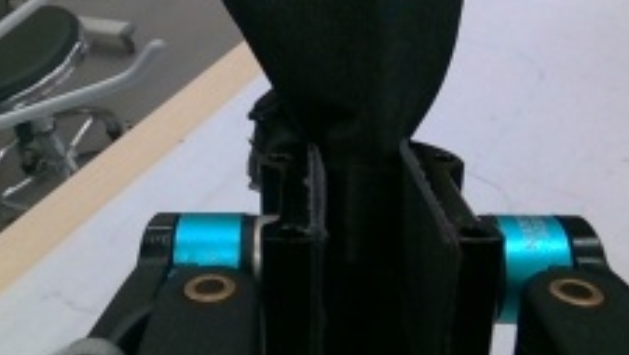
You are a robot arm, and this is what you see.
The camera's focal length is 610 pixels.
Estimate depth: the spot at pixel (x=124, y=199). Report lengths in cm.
It's about 42.8cm away.
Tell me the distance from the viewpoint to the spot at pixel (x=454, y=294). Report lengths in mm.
The spot at pixel (x=454, y=294) sits about 75mm away.
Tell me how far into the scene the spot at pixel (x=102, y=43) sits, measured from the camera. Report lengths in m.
1.871m, roughly.
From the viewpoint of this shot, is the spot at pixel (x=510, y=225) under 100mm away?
Yep
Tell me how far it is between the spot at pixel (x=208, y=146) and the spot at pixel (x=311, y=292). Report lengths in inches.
Estimated: 15.1in.
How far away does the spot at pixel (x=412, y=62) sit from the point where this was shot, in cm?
Somewhere near 9.0cm.
